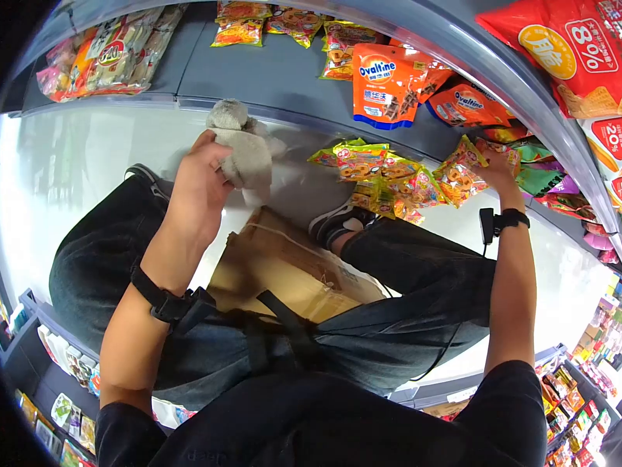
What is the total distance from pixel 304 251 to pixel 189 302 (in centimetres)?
35.4

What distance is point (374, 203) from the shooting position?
2.062ft

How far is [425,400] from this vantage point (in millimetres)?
962

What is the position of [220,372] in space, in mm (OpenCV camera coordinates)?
(-155, 223, 320)

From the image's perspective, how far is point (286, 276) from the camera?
1.483 ft

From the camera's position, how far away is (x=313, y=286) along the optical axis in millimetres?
465

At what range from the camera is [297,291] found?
0.463m

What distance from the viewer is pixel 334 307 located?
0.481 metres

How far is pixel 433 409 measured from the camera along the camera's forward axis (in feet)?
3.081

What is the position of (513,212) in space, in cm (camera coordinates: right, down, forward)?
(35.4, -3.8, 30.8)

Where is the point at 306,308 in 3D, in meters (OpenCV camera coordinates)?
(-0.012, 0.154, 0.478)

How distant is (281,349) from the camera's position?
0.384 m

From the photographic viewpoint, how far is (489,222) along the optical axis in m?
0.358
